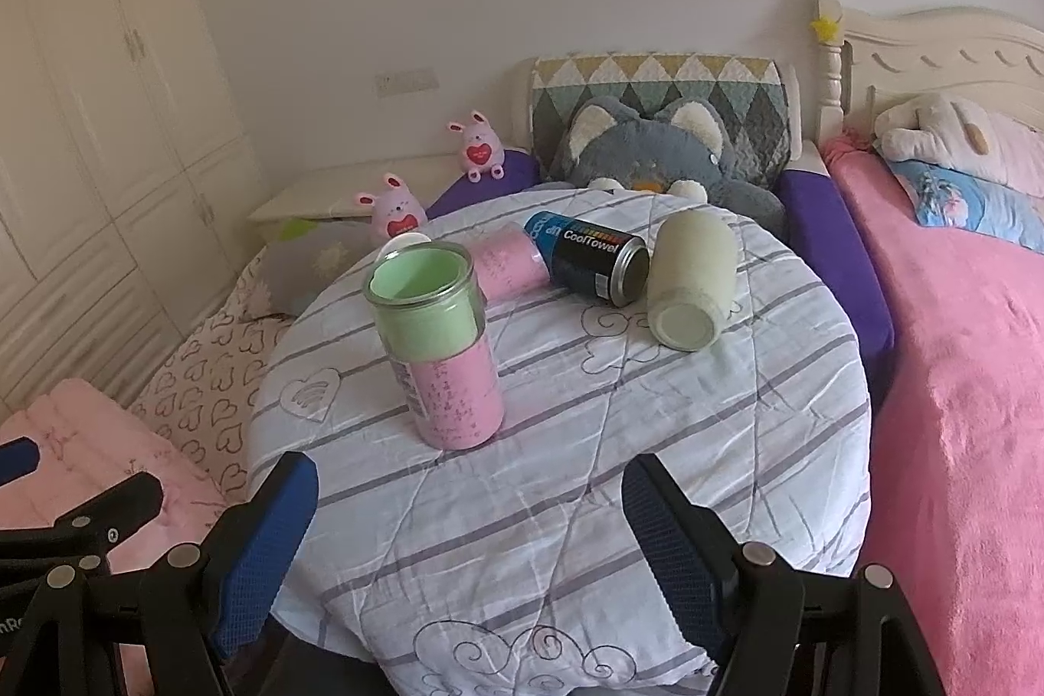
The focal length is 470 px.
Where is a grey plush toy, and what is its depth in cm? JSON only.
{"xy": [678, 152], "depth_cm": 89.0}
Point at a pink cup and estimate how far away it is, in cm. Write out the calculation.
Position in the image: (508, 263)
Edge pixels: (497, 231), (519, 295)
Apparent size = √((519 − 497)² + (295 − 231)²) = 68 px
Real size ≈ 6.3 cm
Distance = focal length × real size ÷ apparent size = 470 × 6.3 ÷ 68 = 43.5 cm
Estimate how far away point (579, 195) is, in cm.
59.2
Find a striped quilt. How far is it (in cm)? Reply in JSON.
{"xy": [491, 574], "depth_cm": 25.2}
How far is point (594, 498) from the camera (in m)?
0.274
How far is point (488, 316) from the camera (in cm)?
44.2
